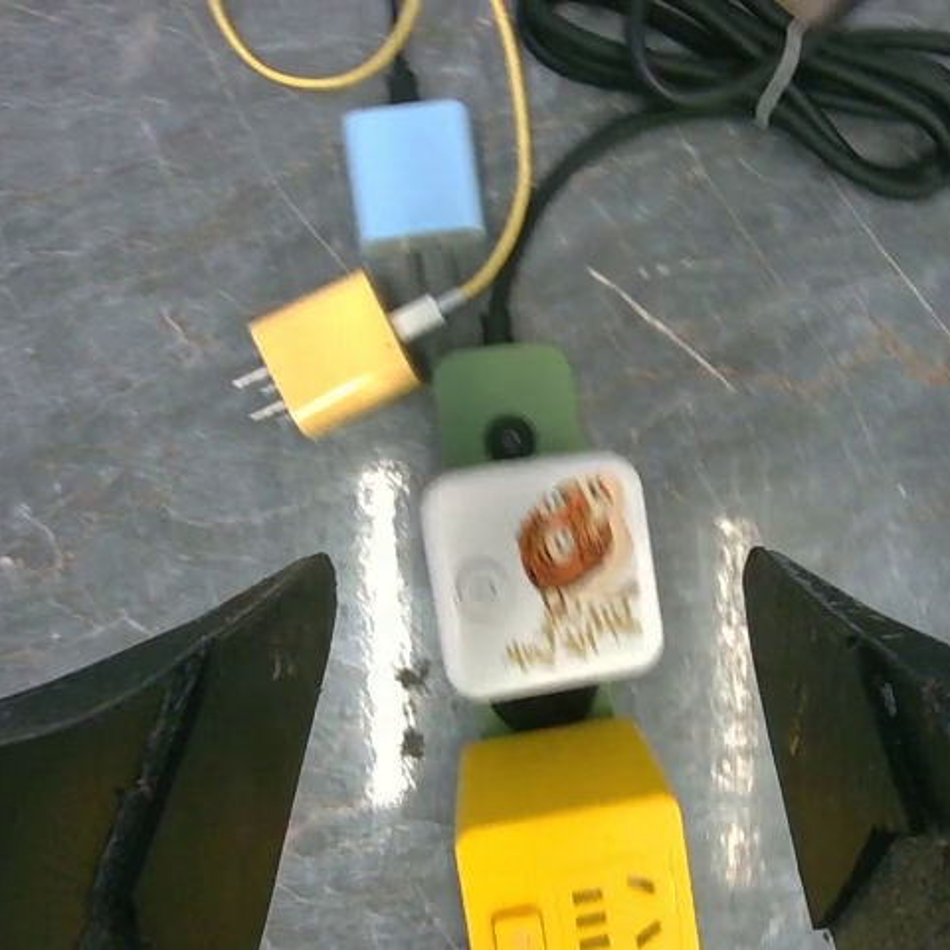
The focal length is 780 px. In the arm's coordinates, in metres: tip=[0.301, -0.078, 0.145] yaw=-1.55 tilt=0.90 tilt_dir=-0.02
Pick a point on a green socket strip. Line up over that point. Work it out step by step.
Green socket strip: at (507, 396)
Where the gripper would land: (531, 556)
Error right in the image ~ -0.005 m
Error up in the image ~ 0.047 m
Image right, in the arm's axes = (cos(yaw), sin(yaw)) = (cos(-1.55), sin(-1.55)) = (0.021, -1.000)
Image up, in the arm's axes = (-sin(yaw), cos(yaw)) = (1.000, 0.021)
Move = error right * image right + error up * image up = -0.005 * (0.021, -1.000) + 0.047 * (1.000, 0.021) = (0.047, 0.006) m
Target = tip + move = (0.301, -0.078) + (0.047, 0.006) = (0.348, -0.072) m
Distance to move = sqrt(0.047**2 + 0.006**2) = 0.047 m
Lined up before moving (within 0.02 m)? 0.047 >= 0.02, so no
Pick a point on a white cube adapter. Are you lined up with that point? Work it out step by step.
White cube adapter: at (541, 574)
Where the gripper would land: (531, 556)
Error right in the image ~ 0.003 m
Error up in the image ~ -0.005 m
Image right, in the arm's axes = (cos(yaw), sin(yaw)) = (cos(-1.55), sin(-1.55)) = (0.021, -1.000)
Image up, in the arm's axes = (-sin(yaw), cos(yaw)) = (1.000, 0.021)
Move = error right * image right + error up * image up = 0.003 * (0.021, -1.000) + (-0.005) * (1.000, 0.021) = (-0.005, -0.003) m
Target = tip + move = (0.301, -0.078) + (-0.005, -0.003) = (0.296, -0.081) m
Distance to move = sqrt((-0.005)**2 + (-0.003)**2) = 0.006 m
Lined up (within 0.02 m)? 0.006 < 0.02, so yes
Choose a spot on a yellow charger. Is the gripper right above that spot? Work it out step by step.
Yellow charger: at (329, 357)
Where the gripper would land: (531, 556)
Error right in the image ~ -0.063 m
Error up in the image ~ 0.059 m
Image right, in the arm's axes = (cos(yaw), sin(yaw)) = (cos(-1.55), sin(-1.55)) = (0.021, -1.000)
Image up, in the arm's axes = (-sin(yaw), cos(yaw)) = (1.000, 0.021)
Move = error right * image right + error up * image up = -0.063 * (0.021, -1.000) + 0.059 * (1.000, 0.021) = (0.058, 0.064) m
Target = tip + move = (0.301, -0.078) + (0.058, 0.064) = (0.359, -0.014) m
Distance to move = sqrt(0.058**2 + 0.064**2) = 0.086 m
Lined up (within 0.02 m)? 0.086 >= 0.02, so no
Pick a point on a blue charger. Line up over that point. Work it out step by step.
Blue charger: at (414, 175)
Where the gripper would land: (531, 556)
Error right in the image ~ -0.036 m
Error up in the image ~ 0.119 m
Image right, in the arm's axes = (cos(yaw), sin(yaw)) = (cos(-1.55), sin(-1.55)) = (0.021, -1.000)
Image up, in the arm's axes = (-sin(yaw), cos(yaw)) = (1.000, 0.021)
Move = error right * image right + error up * image up = -0.036 * (0.021, -1.000) + 0.119 * (1.000, 0.021) = (0.118, 0.038) m
Target = tip + move = (0.301, -0.078) + (0.118, 0.038) = (0.419, -0.040) m
Distance to move = sqrt(0.118**2 + 0.038**2) = 0.124 m
Lined up before moving (within 0.02 m)? 0.124 >= 0.02, so no
